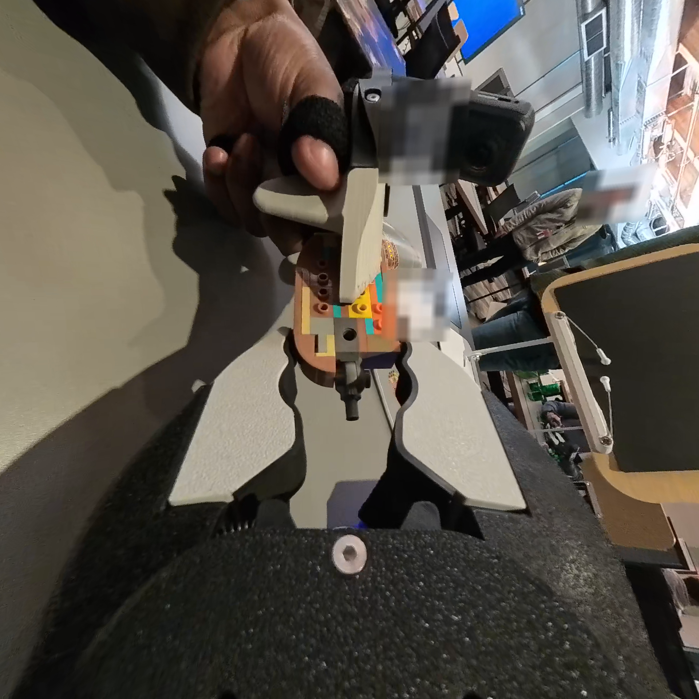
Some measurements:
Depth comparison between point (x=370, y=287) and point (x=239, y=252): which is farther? Point (x=239, y=252)
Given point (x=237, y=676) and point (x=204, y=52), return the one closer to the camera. Point (x=237, y=676)
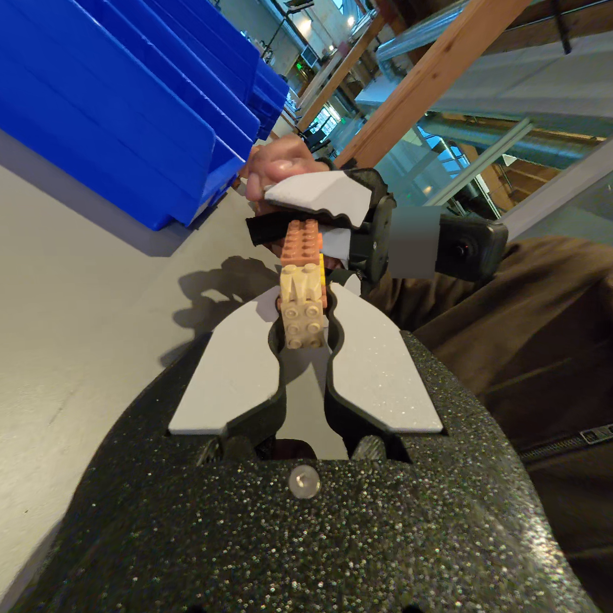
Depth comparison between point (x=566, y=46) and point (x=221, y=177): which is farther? Point (x=566, y=46)
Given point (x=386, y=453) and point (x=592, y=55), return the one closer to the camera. Point (x=386, y=453)
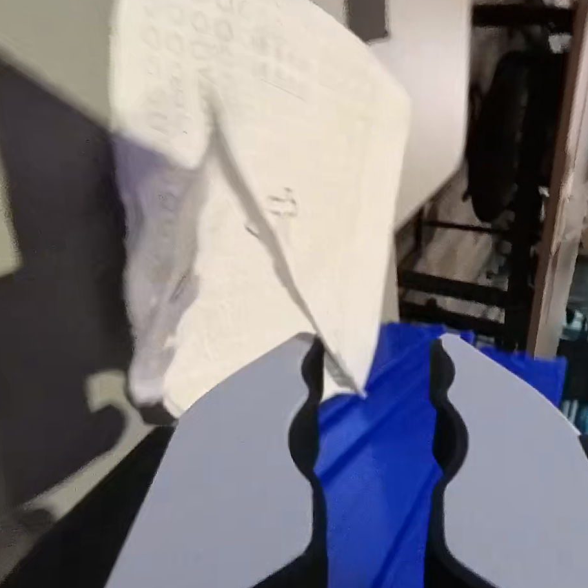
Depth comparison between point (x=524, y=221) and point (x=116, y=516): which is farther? Point (x=524, y=221)
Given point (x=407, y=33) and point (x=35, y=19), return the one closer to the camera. Point (x=35, y=19)
